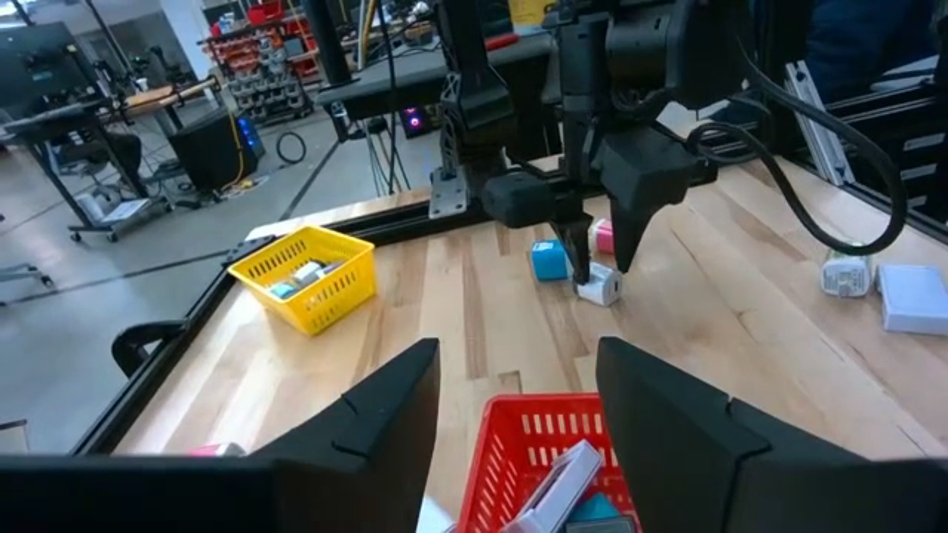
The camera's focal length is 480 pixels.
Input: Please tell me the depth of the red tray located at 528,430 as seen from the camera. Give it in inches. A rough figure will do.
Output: 11 inches.
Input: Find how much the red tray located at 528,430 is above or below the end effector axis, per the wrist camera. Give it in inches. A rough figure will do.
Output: 5 inches down.
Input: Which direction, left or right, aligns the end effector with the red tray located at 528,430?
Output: Right.
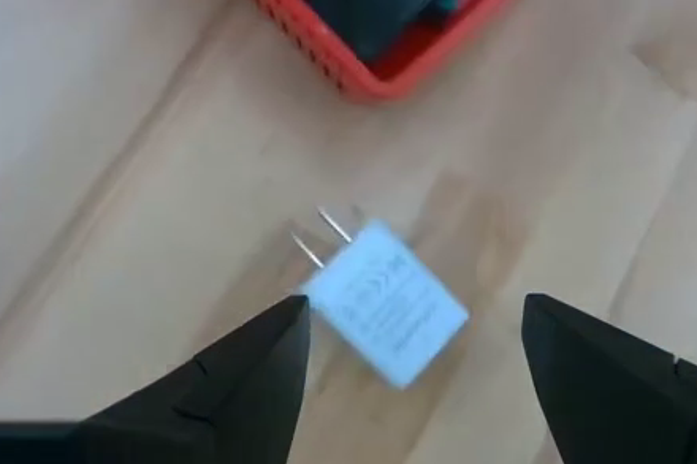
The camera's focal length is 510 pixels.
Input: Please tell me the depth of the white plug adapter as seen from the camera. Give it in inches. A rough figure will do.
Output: 7 inches.
